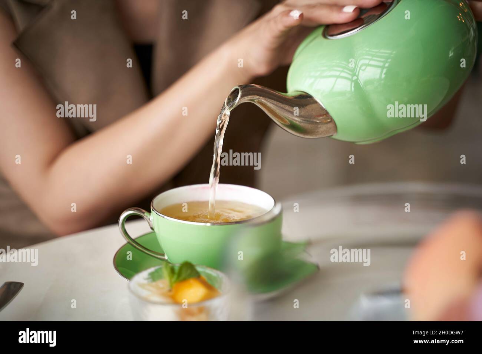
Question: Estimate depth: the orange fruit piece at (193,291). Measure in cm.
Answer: 44.7 cm.

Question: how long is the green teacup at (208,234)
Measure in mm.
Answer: 117 mm.

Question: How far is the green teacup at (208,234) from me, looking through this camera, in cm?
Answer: 49.5 cm.

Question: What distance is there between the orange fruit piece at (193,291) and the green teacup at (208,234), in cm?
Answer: 5.8 cm.

